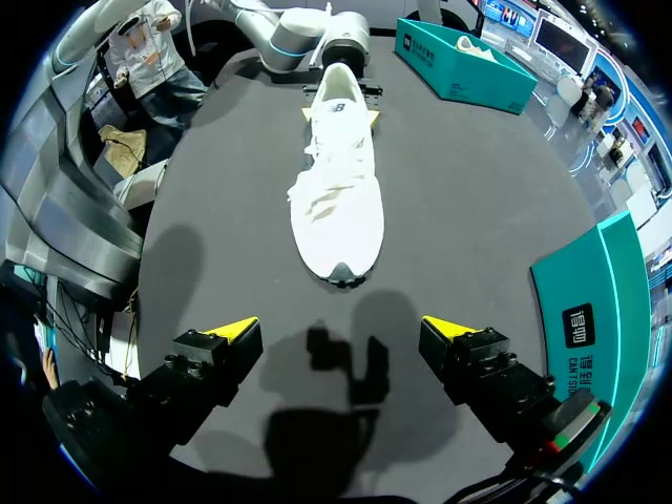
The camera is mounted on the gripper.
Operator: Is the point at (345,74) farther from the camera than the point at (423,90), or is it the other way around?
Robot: point at (423,90)
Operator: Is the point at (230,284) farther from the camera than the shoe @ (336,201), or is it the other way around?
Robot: point at (230,284)
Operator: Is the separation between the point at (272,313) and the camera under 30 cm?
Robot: yes
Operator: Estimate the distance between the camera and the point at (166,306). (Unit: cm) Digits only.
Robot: 23.3
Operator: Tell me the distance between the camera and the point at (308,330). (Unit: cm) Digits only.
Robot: 22.7
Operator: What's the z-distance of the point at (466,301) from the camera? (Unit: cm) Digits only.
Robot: 23.2
